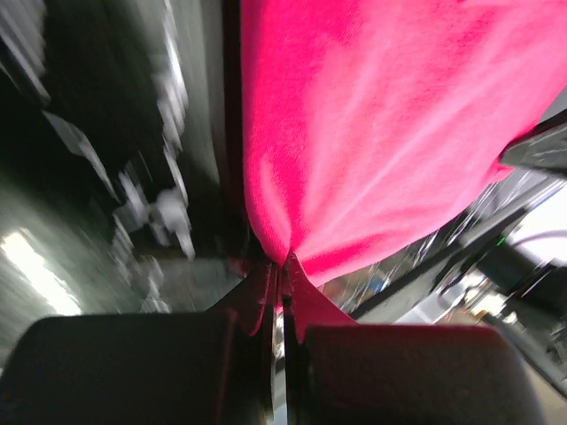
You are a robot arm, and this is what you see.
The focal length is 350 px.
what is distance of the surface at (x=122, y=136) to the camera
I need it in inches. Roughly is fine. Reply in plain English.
It's roughly 3 inches from the lens.
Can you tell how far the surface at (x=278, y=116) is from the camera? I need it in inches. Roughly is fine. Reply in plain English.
4 inches, roughly.
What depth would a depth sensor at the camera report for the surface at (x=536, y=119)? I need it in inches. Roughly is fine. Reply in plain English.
Depth: 9 inches.
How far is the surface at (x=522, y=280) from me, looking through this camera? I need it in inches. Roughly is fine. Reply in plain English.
It's roughly 17 inches from the lens.
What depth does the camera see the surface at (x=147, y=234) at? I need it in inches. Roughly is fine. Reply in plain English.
4 inches or so.
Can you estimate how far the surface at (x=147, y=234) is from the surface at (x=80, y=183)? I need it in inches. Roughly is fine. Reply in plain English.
Somewhere around 1 inch.
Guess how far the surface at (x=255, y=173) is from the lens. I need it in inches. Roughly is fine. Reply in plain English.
4 inches.
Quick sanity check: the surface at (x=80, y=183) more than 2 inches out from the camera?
yes
